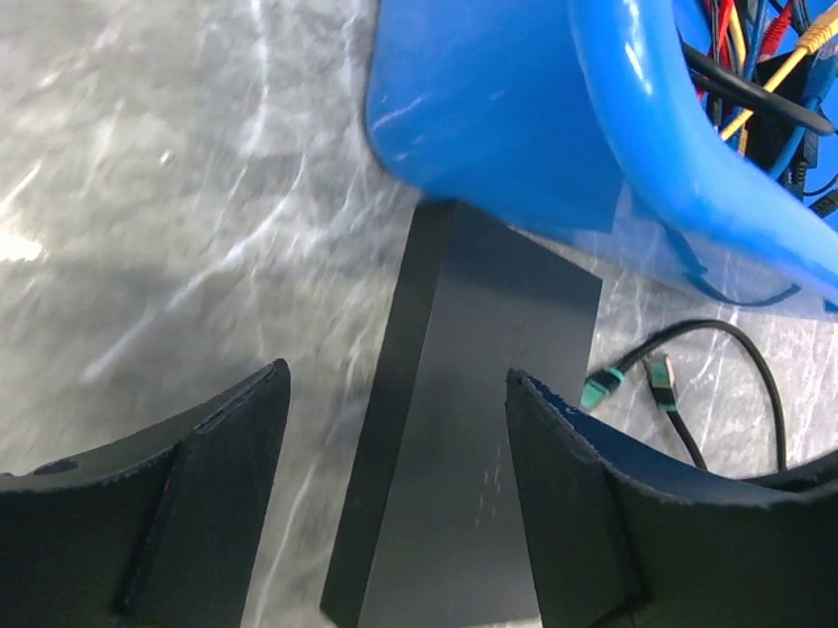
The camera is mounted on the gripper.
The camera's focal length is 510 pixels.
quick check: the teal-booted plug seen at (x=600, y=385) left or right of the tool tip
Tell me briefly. The answer is right.
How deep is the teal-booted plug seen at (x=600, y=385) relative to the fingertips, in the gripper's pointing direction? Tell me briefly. It's 7 cm.
